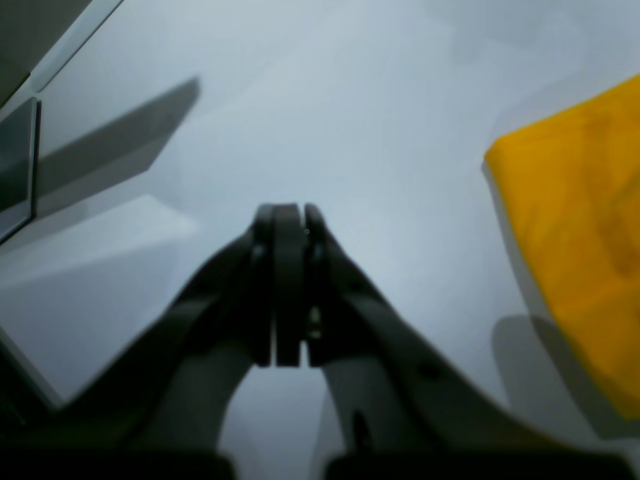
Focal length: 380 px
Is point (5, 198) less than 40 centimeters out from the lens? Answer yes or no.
No
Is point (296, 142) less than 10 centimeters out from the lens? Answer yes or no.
No
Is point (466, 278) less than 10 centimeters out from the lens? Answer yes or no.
No
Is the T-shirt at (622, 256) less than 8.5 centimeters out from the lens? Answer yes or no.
No
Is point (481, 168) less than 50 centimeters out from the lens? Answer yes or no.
Yes
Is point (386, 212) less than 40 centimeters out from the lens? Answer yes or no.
Yes
